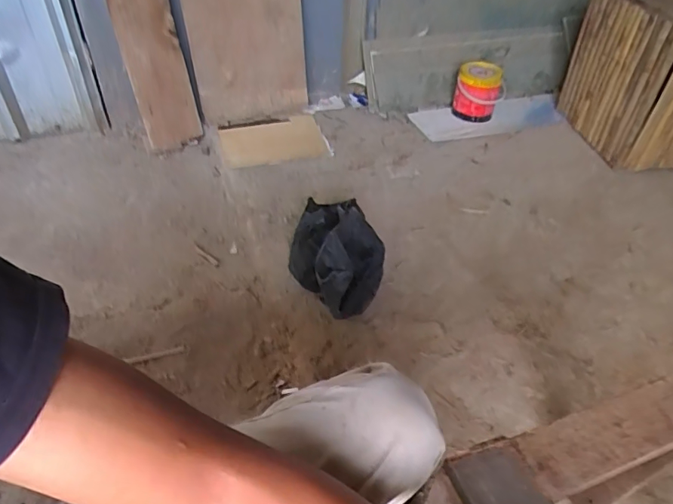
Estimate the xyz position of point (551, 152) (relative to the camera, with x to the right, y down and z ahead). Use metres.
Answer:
(0.713, -0.331, 1.587)

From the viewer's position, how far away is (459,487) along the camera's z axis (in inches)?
15.79

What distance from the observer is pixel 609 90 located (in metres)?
1.57

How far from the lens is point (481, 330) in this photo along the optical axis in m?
1.03

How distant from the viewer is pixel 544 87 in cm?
196.0

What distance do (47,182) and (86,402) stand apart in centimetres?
145.9

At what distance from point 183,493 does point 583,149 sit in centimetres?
166.4

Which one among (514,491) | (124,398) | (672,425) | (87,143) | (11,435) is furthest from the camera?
(87,143)

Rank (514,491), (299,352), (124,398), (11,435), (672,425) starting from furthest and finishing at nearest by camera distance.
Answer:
(299,352)
(672,425)
(514,491)
(124,398)
(11,435)

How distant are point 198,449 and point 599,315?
1.03 metres

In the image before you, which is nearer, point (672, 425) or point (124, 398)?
point (124, 398)

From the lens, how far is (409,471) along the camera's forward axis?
381 mm

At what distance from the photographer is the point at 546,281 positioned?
1.15m

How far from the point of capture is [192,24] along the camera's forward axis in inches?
68.86

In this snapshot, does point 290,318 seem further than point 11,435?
Yes

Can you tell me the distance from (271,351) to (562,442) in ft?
2.15

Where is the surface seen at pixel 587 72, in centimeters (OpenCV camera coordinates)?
(88.1, -62.9, 168.3)

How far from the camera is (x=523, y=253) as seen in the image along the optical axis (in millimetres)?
1229

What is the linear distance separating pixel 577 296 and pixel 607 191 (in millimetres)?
482

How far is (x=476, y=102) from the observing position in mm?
1717

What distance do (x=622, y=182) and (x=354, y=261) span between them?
1.00 meters

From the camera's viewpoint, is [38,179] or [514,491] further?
[38,179]

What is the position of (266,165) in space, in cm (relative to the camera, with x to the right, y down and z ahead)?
(-21.9, -27.1, 150.1)
